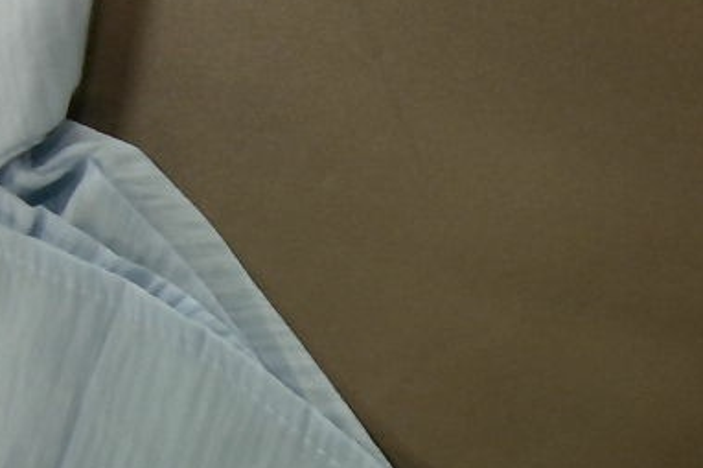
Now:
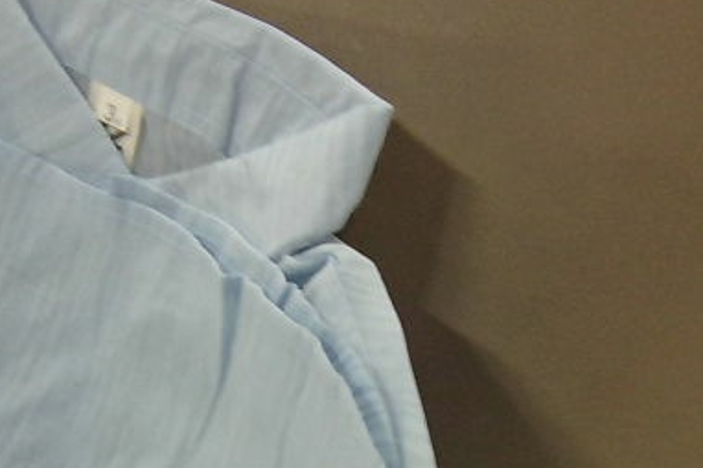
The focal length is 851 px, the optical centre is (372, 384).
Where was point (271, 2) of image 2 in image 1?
out of view
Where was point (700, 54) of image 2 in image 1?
out of view
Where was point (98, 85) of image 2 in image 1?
out of view
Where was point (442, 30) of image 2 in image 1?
out of view
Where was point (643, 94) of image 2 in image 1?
out of view
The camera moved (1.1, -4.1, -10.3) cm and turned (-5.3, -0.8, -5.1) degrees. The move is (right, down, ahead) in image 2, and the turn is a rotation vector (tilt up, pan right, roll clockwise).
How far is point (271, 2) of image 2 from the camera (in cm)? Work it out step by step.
Same point in image 1: out of view, so can't triangulate
Depth ~ 27.6 cm
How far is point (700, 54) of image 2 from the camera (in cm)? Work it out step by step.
Same point in image 1: out of view, so can't triangulate
Depth ~ 23.6 cm
